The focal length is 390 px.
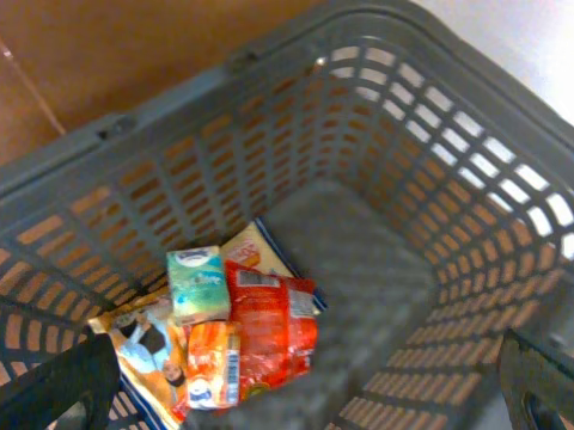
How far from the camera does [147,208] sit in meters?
0.33

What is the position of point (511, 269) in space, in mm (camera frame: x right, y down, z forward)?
(208, 51, 346)

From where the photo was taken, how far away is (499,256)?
0.37 metres

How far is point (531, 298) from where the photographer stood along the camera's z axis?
10.88 inches

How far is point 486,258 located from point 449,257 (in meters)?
0.06

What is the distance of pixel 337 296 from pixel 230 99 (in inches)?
10.79

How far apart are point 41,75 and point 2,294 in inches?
7.62

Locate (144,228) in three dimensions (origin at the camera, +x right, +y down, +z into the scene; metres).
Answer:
(-0.126, 0.012, 0.352)

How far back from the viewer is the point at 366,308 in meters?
0.47

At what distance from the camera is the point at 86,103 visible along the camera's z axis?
15.58 inches

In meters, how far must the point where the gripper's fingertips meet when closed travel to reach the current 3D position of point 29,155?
0.24

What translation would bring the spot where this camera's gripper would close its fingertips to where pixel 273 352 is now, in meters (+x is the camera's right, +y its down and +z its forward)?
(-0.018, 0.102, 0.287)

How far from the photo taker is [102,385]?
90 millimetres

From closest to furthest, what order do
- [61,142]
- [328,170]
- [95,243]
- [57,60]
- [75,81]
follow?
[61,142] < [95,243] < [57,60] < [75,81] < [328,170]

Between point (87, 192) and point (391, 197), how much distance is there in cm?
33.5

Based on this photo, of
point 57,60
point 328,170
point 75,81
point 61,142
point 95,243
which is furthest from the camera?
point 328,170

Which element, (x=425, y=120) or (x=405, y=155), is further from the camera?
(x=405, y=155)

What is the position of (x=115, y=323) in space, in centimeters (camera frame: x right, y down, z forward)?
(-16.5, 10.4, 38.3)

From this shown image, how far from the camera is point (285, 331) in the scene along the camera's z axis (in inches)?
15.31

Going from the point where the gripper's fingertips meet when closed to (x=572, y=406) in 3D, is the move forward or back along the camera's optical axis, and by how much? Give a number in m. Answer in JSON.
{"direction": "back", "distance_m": 0.029}

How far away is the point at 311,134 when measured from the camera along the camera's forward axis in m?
0.44

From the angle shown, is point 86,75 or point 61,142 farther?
point 86,75

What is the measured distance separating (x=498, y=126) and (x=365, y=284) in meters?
0.25

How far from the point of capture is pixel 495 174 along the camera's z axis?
0.34m

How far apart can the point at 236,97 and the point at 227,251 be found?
0.20 metres

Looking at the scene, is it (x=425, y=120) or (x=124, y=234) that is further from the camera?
(x=425, y=120)

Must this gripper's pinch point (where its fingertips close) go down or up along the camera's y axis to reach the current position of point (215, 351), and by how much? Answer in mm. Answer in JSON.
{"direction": "down", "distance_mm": 91}
